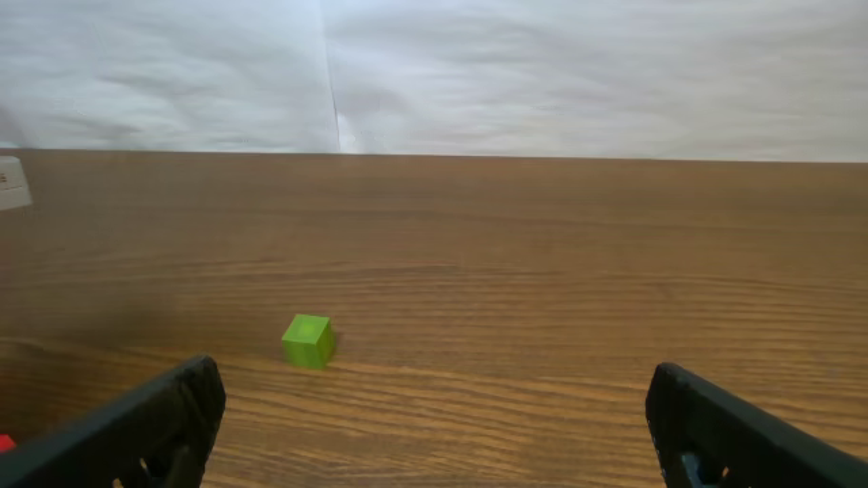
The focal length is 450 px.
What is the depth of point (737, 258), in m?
0.414
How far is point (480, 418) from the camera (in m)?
0.282
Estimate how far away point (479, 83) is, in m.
0.576
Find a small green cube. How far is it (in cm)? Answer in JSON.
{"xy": [308, 338], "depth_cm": 31.4}
